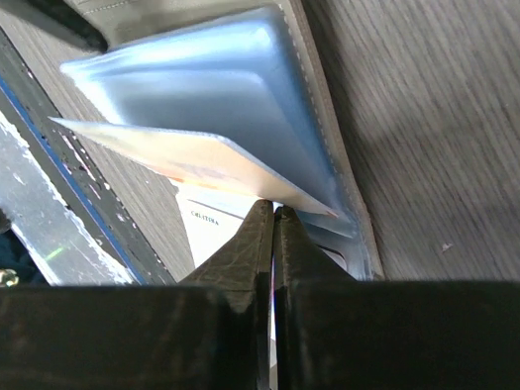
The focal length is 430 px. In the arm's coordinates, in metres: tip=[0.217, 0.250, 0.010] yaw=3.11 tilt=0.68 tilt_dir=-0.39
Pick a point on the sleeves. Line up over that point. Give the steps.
Sleeves: at (205, 85)
Going straight down, the gripper lands at: (284, 202)
Gap right in the image ≈ -0.017 m
Gap up in the image ≈ 0.048 m
Image right, in the arm's axes = (cos(yaw), sin(yaw)) = (cos(3.11), sin(3.11)) = (-1.000, 0.032)
Image up, in the arm's axes = (-sin(yaw), cos(yaw)) = (-0.032, -1.000)
Move = gap right × image right + gap up × image up = -0.017 × (-1.000, 0.032) + 0.048 × (-0.032, -1.000) = (0.015, -0.049) m
Target = tip + move = (0.217, 0.250) + (0.015, -0.049) = (0.232, 0.201) m
Distance to move = √(0.015² + (-0.049)²) = 0.051 m
Lined up before the move (within 0.02 m)? 0.051 ≥ 0.02, so no
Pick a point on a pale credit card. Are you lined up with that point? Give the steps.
Pale credit card: at (199, 160)
Going straight down, the gripper lands at: (284, 202)
Gap right in the image ≈ -0.013 m
Gap up in the image ≈ 0.028 m
Image right, in the arm's axes = (cos(yaw), sin(yaw)) = (cos(3.11), sin(3.11)) = (-1.000, 0.032)
Image up, in the arm's axes = (-sin(yaw), cos(yaw)) = (-0.032, -1.000)
Move = gap right × image right + gap up × image up = -0.013 × (-1.000, 0.032) + 0.028 × (-0.032, -1.000) = (0.012, -0.028) m
Target = tip + move = (0.217, 0.250) + (0.012, -0.028) = (0.229, 0.222) m
Distance to move = √(0.012² + (-0.028)²) = 0.030 m
Lined up (within 0.02 m)? 0.030 ≥ 0.02, so no
